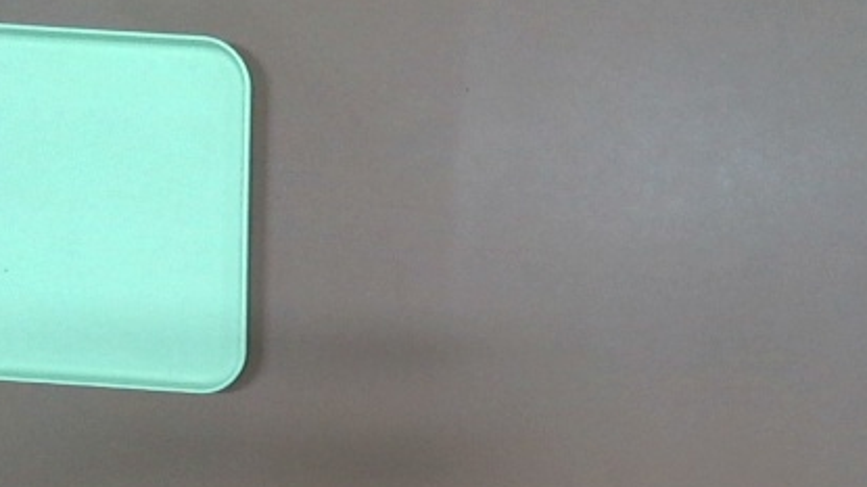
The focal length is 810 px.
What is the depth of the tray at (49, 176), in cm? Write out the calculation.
Real span ≈ 26.8 cm
Opposite edges: (36, 382), (59, 29)
Apparent span = √((59 − 36)² + (382 − 29)²) = 354 px
Distance from the camera = focal length × real span ÷ apparent span = 810 × 26.8 ÷ 354 = 61.3 cm
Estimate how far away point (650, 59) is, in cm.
59.1
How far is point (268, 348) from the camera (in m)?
0.629
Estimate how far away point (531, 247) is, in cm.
61.3
